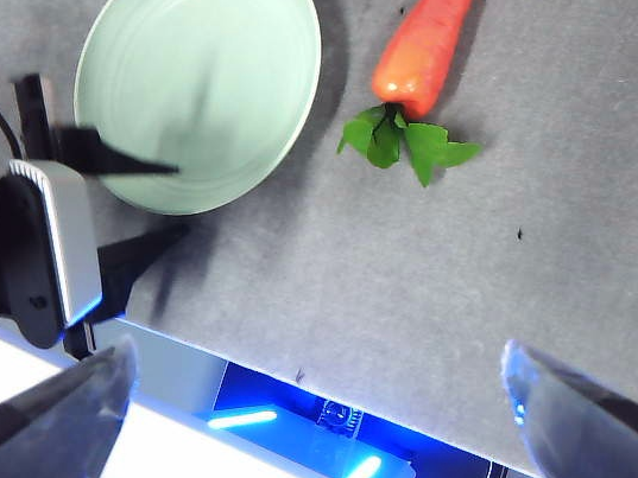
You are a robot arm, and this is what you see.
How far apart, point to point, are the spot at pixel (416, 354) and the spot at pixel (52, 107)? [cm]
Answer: Approx. 24.8 centimeters
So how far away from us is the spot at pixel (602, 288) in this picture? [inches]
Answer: Approx. 11.5 inches
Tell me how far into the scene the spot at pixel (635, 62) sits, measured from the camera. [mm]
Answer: Approx. 303 millimeters
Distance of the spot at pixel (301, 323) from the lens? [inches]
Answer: Approx. 13.8 inches
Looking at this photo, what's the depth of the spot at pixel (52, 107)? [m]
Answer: Approx. 0.294 meters
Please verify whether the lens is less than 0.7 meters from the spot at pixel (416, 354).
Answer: Yes
